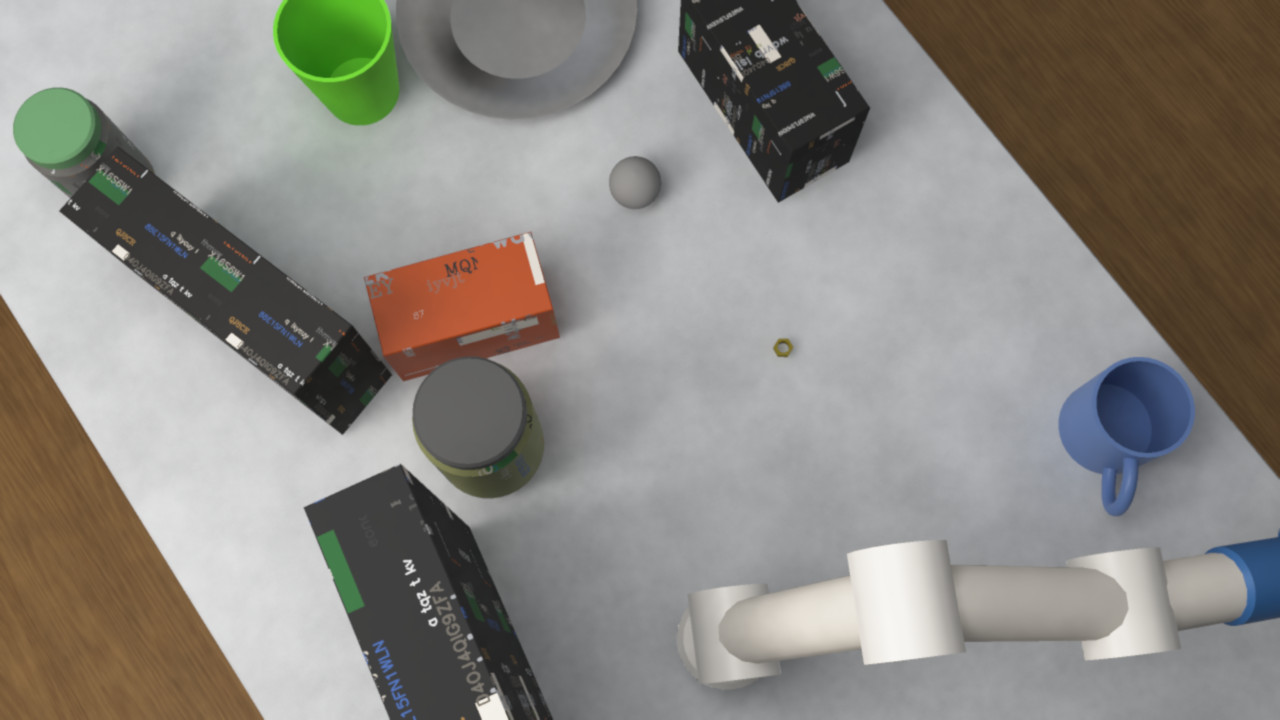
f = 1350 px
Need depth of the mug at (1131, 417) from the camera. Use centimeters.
99.1 centimetres
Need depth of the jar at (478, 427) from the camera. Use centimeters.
86.3 centimetres
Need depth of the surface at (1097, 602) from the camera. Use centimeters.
73.0 centimetres
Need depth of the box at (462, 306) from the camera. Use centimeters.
93.4 centimetres
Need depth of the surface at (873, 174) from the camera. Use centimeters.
104.1 centimetres
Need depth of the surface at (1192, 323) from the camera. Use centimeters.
187.8 centimetres
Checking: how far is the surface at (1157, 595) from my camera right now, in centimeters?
74.4 centimetres
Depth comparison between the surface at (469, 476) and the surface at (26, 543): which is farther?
The surface at (26, 543)
